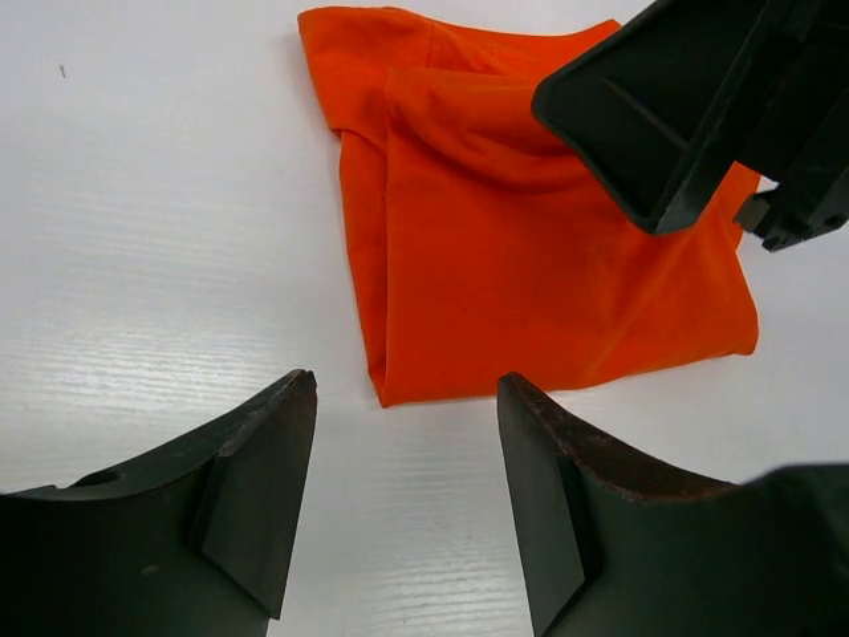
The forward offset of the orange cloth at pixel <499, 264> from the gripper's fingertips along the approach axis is 105 mm.
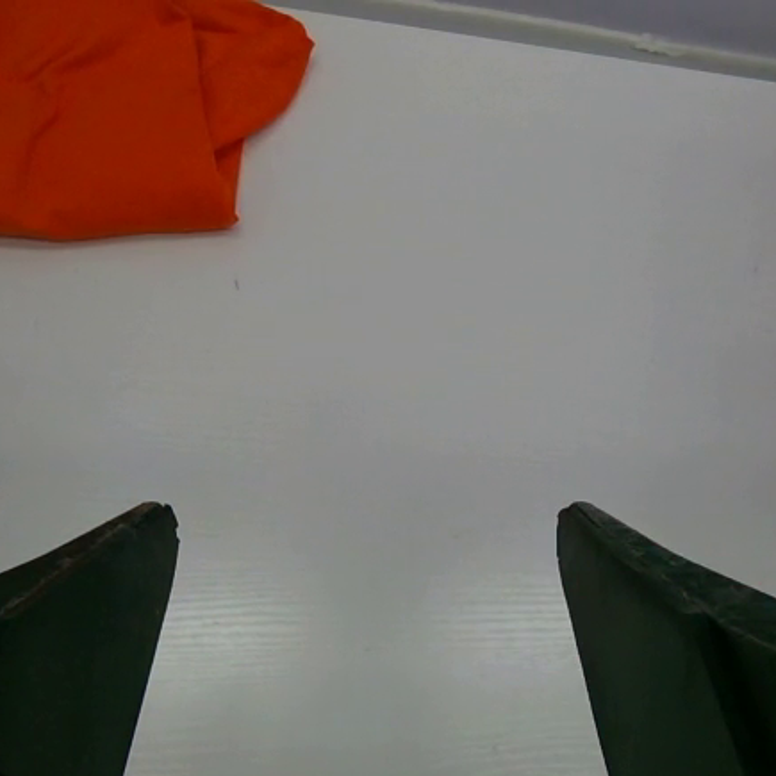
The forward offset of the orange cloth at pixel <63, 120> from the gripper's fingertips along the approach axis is 329 mm.
